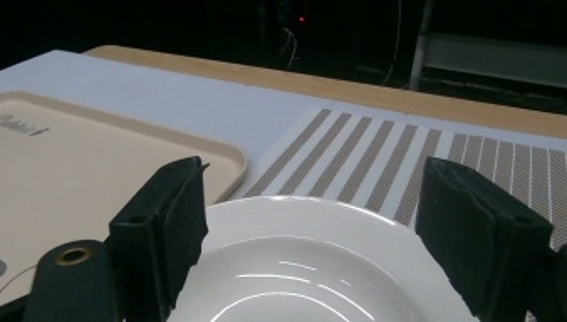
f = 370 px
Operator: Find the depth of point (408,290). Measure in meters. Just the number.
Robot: 0.178
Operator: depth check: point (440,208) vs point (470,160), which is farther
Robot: point (470,160)
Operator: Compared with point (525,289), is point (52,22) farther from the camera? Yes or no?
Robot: Yes
